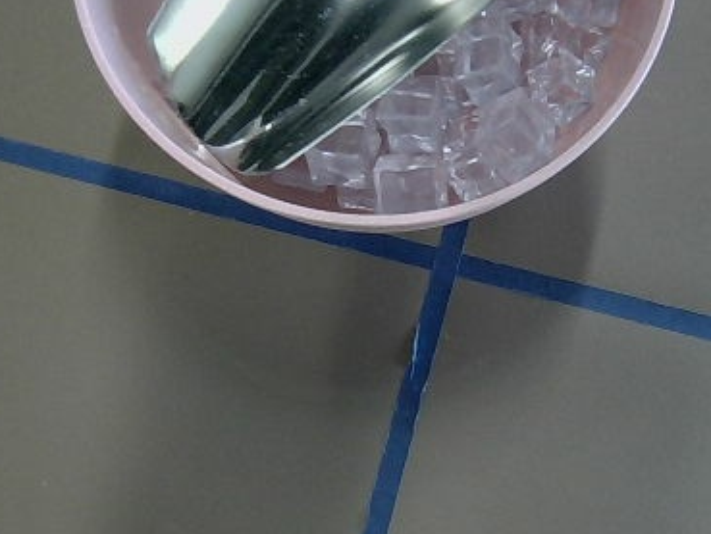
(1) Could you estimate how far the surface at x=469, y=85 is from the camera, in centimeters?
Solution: 33.4 cm
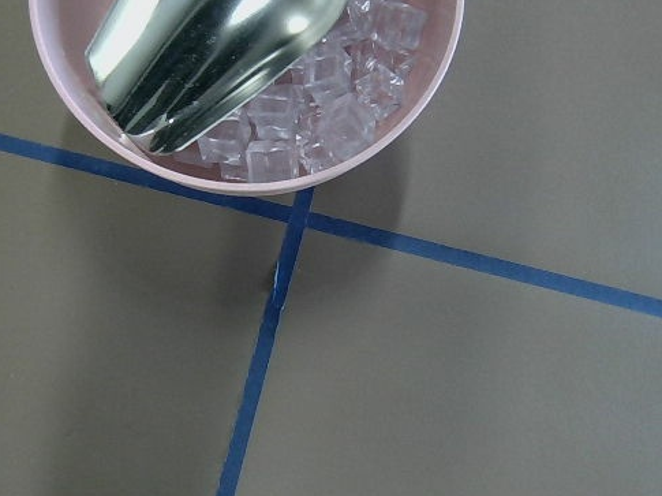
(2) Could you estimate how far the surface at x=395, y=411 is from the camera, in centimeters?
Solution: 35.8 cm
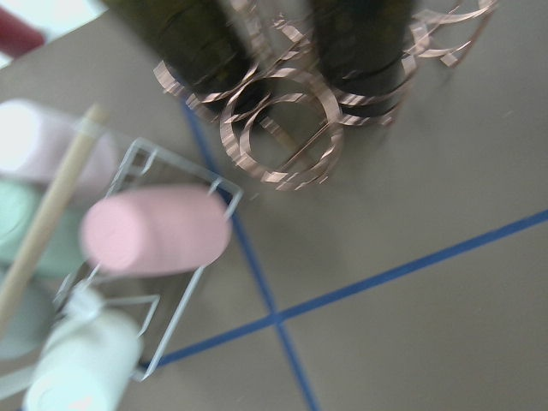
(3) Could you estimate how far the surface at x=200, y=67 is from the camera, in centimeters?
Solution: 34.0 cm
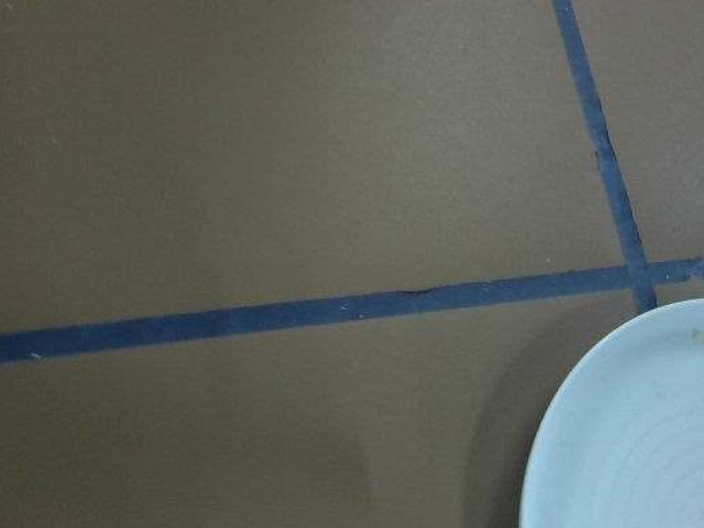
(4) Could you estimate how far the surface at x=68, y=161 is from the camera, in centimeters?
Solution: 23.9 cm
